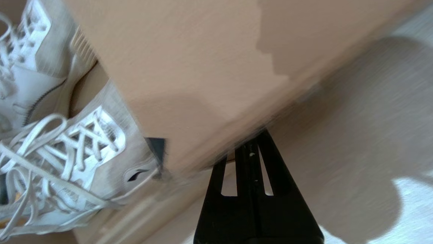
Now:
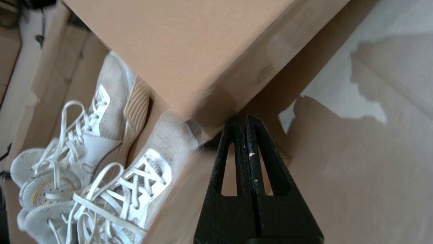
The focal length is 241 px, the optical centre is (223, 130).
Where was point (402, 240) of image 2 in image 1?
[361, 161]
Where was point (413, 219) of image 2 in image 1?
[371, 142]
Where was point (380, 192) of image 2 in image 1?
[343, 121]
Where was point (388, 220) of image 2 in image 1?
[350, 146]
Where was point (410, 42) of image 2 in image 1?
out of view
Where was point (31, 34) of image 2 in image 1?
out of view
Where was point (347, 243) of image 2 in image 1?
[314, 172]
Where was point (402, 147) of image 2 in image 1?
[363, 76]
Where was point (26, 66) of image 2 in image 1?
out of view
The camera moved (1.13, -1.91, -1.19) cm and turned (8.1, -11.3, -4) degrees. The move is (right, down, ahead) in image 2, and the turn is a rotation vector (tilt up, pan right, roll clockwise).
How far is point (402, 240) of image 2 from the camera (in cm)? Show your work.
Same point in image 1: (361, 161)
Lens distortion: small
Corrected for the turn = (361, 161) rotated by (-8.1, 11.3, 4) degrees = (435, 218)
Disparity in x = 435 − 402 = 33 px
Pixels from centre = 435 − 223 = 212 px
Depth = (focal length × move right − pixels from centre × move ahead) / disparity = (241 × 1.13 − 212 × (-1.19)) / 33 = (272.33 − (-252.28)) / 33 = 524.61 / 33 = 15.9 cm
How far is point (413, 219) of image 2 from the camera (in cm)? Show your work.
Same point in image 1: (371, 142)
Lens distortion: small
Corrected for the turn = (371, 142) rotated by (-8.1, 11.3, 4) degrees = (448, 196)
Disparity in x = 448 − 413 = 35 px
Pixels from centre = 448 − 223 = 225 px
Depth = (focal length × move right − pixels from centre × move ahead) / disparity = (241 × 1.13 − 225 × (-1.19)) / 35 = (272.33 − (-267.75)) / 35 = 540.08 / 35 = 15.4 cm
